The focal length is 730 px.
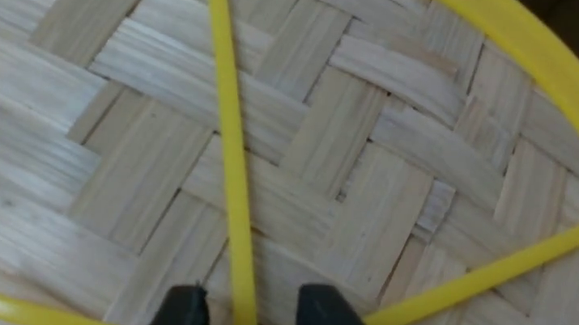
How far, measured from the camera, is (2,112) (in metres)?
0.13

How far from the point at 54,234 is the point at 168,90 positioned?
0.108 feet

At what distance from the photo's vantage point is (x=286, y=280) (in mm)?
121

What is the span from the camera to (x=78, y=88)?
13.1cm

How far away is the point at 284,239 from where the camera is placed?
0.12 meters

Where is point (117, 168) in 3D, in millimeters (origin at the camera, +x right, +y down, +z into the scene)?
(-30, 1, 125)

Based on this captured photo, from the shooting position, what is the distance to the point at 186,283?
0.389 feet

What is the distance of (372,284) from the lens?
12.4 centimetres

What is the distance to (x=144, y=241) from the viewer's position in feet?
0.39

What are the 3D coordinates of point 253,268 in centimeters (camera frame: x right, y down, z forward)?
(-0.6, 1.7, 12.0)

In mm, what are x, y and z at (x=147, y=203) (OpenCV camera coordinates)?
(-24, 7, 123)

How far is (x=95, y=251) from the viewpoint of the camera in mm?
118

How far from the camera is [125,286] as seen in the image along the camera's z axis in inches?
4.60
